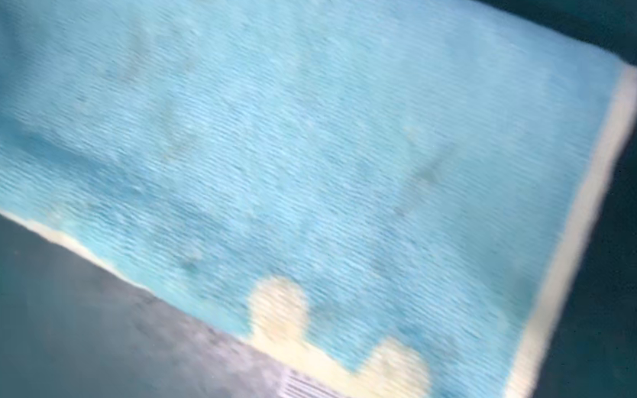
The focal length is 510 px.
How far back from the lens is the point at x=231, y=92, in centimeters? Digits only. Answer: 18
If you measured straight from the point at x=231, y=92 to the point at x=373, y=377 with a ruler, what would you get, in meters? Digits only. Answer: 0.10
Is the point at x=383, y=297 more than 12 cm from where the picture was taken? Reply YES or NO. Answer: YES
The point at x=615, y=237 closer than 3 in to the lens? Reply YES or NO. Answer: NO
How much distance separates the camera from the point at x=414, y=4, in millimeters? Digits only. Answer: 164
